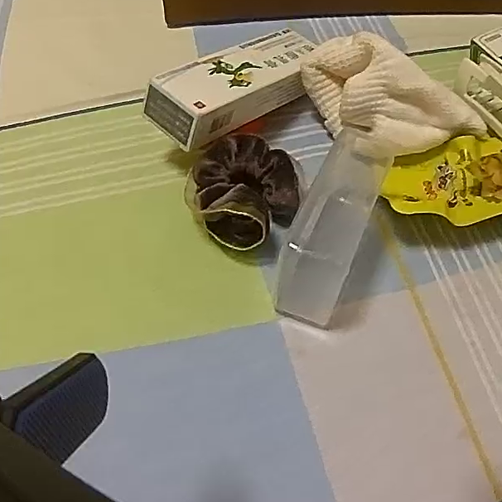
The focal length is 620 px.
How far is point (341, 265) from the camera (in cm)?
27.4
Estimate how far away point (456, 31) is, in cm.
45.0
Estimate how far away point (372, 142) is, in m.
0.351
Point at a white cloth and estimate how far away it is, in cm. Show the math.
Pixel: (360, 80)
Edge pixels: (313, 51), (434, 146)
Apparent size = sqrt((434 - 313)^2 + (146 - 51)^2) = 154 px
Physical size ≈ 8.9 cm
Depth = focal length * physical size / apparent size = 620 * 8.9 / 154 = 35.8 cm
